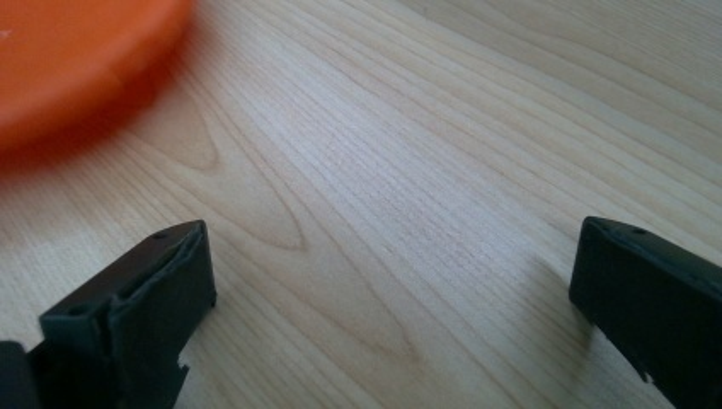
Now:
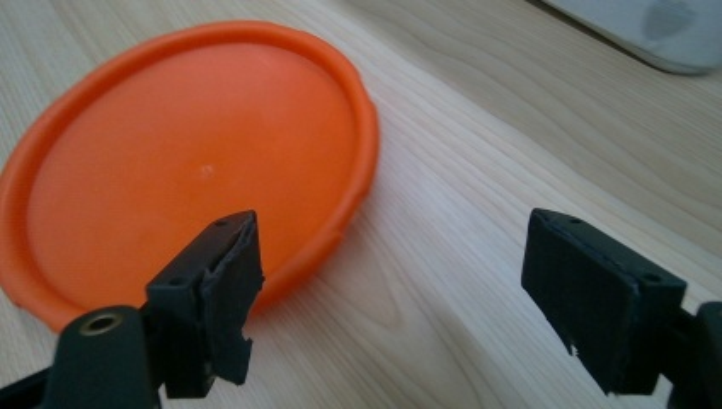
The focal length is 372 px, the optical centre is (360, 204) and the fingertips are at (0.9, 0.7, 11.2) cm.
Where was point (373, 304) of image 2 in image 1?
[189, 149]
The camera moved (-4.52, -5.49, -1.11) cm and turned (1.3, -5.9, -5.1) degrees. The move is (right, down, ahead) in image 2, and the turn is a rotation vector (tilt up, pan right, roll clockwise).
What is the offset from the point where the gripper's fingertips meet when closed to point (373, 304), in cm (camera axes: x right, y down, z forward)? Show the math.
In image 1: (189, 149)
Lens distortion: small
With the camera's turn undone = (189, 149) rotated by (-1.3, 5.9, 5.1) degrees = (239, 147)
Shift in y = 147 - 304 = -157 px
Pixels from centre = 147 - 204 = -57 px
Depth = (focal length × move down - pixels from centre × move ahead) / shift = (372 × (-5.49) - (-57) × (-1.11)) / (-157) = (-2042.28 - 63.27) / (-157) = -2105.55 / (-157) = 13.4 cm
Right of the camera = (x - centre x) × depth / focal length = (373 - 360) × 13.4 / 372 = 0.5 cm
Down from the camera = (y - centre y) × depth / focal length = (304 - 204) × 13.4 / 372 = 3.6 cm
Offset = (right, down, depth) - fingertips = (0.5, 3.6, 13.4) - (0.9, 0.7, 11.2) = (-0.4, 2.9, 2.2) cm
Would closing now pinch that exact spot? no
